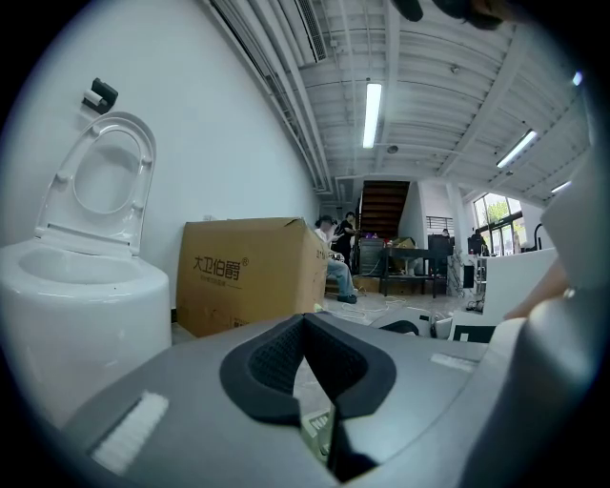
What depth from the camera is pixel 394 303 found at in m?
1.713

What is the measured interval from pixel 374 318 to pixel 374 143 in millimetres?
2758

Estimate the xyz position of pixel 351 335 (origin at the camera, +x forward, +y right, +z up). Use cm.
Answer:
(7.1, 2.6, -5.3)

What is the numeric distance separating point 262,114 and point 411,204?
3825mm

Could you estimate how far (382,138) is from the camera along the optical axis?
200.7 centimetres

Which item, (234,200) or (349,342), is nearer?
(349,342)

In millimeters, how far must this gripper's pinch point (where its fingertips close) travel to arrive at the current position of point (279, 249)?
427

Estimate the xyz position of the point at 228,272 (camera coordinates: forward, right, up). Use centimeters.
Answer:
(56.8, -32.7, -12.3)

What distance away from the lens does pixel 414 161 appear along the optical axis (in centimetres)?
253.3

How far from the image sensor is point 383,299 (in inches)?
77.80

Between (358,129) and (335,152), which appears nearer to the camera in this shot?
(358,129)

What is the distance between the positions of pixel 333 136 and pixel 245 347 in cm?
314.3

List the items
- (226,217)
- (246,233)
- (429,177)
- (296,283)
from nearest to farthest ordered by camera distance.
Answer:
(296,283) < (246,233) < (226,217) < (429,177)

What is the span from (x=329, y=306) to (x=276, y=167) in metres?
1.911

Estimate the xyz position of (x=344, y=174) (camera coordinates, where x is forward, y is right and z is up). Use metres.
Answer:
(3.209, 0.960, 1.654)

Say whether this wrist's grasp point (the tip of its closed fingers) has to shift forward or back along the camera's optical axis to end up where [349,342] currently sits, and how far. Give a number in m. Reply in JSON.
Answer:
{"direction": "back", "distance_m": 0.044}

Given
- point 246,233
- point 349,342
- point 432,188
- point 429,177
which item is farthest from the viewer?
point 432,188

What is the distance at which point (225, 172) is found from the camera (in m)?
1.023

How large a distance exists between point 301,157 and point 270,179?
1.465 m

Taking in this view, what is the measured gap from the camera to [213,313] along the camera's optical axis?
566mm

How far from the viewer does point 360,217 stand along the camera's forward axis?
14.108 ft

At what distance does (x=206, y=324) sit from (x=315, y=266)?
61.4 centimetres

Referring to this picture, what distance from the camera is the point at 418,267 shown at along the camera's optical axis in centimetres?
266.0

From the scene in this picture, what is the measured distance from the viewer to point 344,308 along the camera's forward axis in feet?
4.967

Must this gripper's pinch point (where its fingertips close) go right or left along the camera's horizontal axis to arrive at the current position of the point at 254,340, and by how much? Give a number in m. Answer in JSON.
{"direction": "left", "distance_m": 0.036}

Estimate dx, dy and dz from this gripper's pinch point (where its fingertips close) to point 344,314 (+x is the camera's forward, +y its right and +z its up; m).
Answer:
(1.211, 0.389, -0.652)
